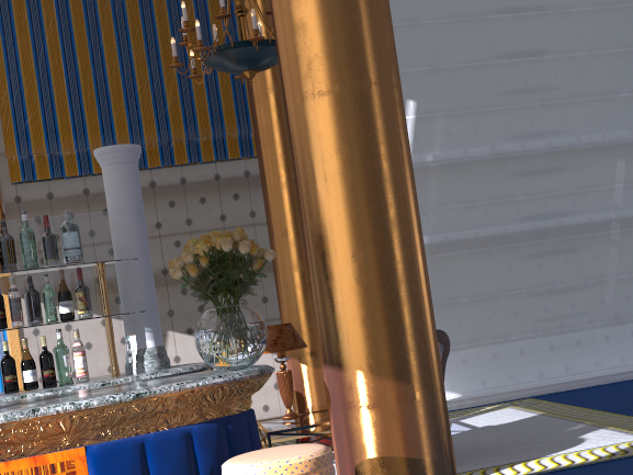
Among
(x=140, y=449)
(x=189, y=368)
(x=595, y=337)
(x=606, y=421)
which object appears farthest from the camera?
(x=595, y=337)

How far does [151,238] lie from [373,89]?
21.0ft

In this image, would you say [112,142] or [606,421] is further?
[112,142]

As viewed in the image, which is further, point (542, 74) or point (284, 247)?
point (542, 74)

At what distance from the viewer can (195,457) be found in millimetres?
3602

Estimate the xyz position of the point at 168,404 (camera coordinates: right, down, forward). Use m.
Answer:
(-0.53, 0.60, 3.52)

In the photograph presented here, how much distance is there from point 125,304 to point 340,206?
149 centimetres

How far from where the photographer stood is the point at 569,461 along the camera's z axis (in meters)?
6.32

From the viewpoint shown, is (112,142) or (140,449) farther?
(112,142)

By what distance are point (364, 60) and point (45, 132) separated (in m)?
6.52

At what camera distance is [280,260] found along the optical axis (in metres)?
8.47

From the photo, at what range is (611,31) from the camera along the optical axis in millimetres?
10865

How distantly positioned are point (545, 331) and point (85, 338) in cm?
674

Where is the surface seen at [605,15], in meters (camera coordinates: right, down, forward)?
(3.22, -2.47, 10.87)

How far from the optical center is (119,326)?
4832 mm

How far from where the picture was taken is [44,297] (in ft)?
15.1

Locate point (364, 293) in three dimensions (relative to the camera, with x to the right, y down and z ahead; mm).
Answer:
(192, 222, 3848)

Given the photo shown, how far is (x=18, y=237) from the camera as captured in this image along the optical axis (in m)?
4.72

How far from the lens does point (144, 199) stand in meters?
10.0

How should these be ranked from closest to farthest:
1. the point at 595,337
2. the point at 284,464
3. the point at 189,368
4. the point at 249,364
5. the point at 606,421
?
the point at 284,464, the point at 249,364, the point at 189,368, the point at 606,421, the point at 595,337

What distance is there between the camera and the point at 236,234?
3.81 metres

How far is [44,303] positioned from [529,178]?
23.0 feet

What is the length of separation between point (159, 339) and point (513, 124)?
21.8 feet
